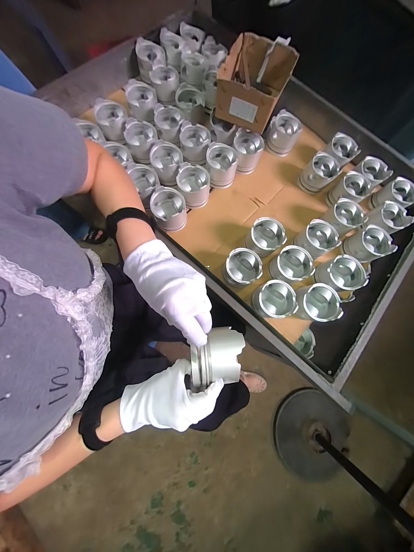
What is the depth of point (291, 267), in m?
0.461
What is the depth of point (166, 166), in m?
0.513
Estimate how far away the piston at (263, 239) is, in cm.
51.5
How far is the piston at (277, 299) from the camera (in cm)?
48.2
